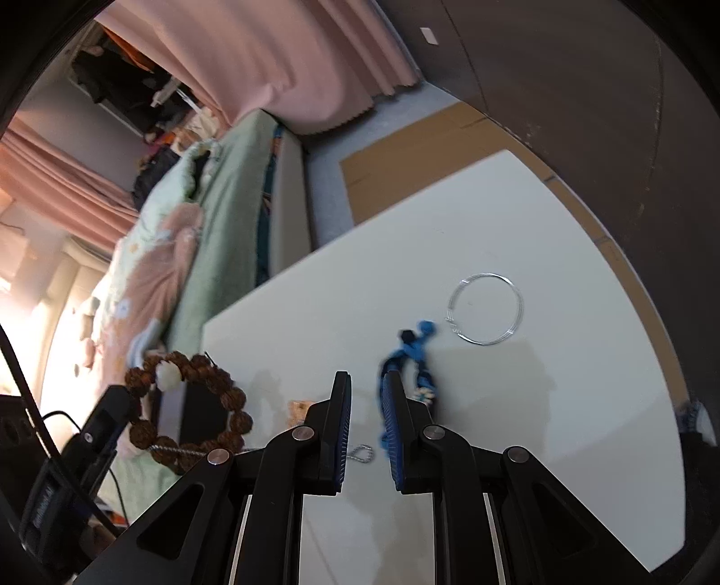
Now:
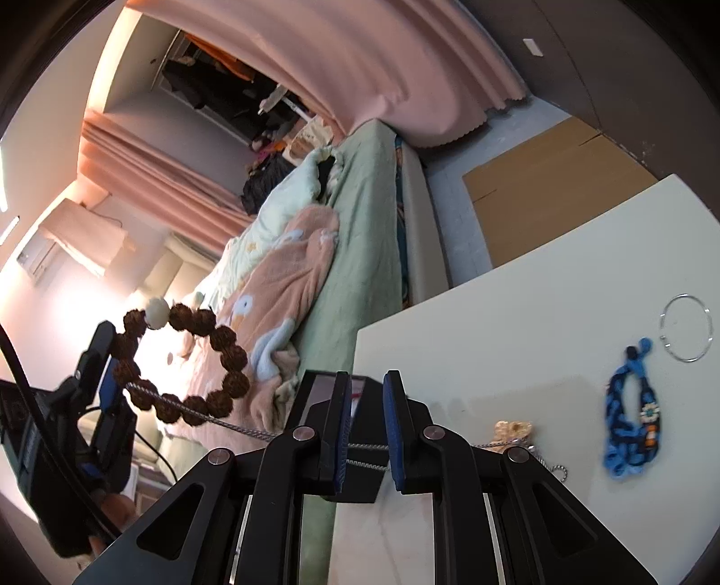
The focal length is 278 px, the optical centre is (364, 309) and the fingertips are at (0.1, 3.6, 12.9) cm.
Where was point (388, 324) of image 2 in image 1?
[227, 316]
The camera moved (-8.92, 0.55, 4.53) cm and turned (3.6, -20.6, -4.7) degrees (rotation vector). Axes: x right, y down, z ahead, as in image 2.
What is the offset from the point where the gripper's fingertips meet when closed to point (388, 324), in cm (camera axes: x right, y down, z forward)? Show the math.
In image 1: (227, 316)
Lens distortion: too large to triangulate
Depth by eye ~ 33.8 cm
Right of the camera = (x - centre x) * depth / focal length = (388 - 364) * 33.8 / 278 = 2.9 cm
Down from the camera = (y - centre y) * depth / focal length = (324 - 309) * 33.8 / 278 = 1.8 cm
Offset = (right, down, depth) - fingertips = (2.9, 1.8, 33.8) - (0.1, 3.6, 12.9) = (2.8, -1.8, 20.9) cm
Would closing now pinch that exact spot? no
